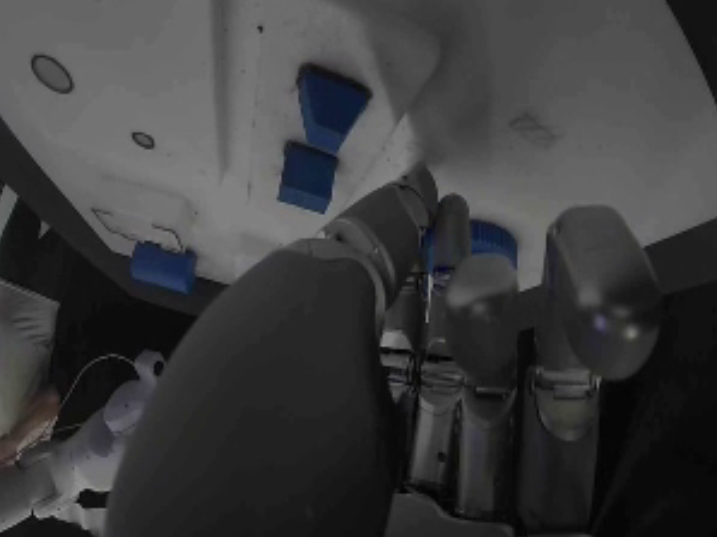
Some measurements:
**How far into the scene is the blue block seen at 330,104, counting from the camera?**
Approximately 9.3 centimeters.

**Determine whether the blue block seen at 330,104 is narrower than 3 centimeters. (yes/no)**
yes

